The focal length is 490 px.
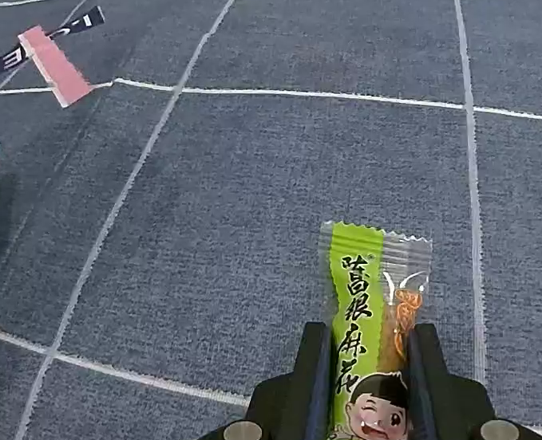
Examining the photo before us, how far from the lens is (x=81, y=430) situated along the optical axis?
12.3 cm

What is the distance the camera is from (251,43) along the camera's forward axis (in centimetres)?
22.9

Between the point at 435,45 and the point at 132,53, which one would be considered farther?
the point at 132,53

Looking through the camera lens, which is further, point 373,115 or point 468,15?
point 468,15

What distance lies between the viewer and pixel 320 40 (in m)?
0.22

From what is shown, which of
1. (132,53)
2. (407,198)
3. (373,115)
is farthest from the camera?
(132,53)

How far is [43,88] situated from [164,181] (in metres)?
0.12

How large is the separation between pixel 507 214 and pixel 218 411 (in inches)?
4.22

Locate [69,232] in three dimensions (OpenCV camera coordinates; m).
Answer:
(-0.074, 0.005, 0.169)

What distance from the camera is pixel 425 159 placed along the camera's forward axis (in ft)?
0.54

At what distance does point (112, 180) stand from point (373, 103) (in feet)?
0.35

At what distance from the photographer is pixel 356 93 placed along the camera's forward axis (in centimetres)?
19.4

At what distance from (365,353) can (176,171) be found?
10.2cm

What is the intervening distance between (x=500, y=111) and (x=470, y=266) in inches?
3.05

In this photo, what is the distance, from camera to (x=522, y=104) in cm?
17.8

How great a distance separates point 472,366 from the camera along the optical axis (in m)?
0.12

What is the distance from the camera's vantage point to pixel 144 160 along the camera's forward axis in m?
0.19

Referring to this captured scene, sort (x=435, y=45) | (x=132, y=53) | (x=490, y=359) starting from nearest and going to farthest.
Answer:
(x=490, y=359) → (x=435, y=45) → (x=132, y=53)

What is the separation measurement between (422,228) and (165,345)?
8.5 cm

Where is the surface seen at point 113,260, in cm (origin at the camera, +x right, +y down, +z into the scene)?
(-5.3, 1.3, 15.8)

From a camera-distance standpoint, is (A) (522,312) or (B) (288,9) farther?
(B) (288,9)

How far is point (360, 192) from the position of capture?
6.31 inches

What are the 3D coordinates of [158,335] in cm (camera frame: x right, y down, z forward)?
(-3.4, 3.3, 13.9)
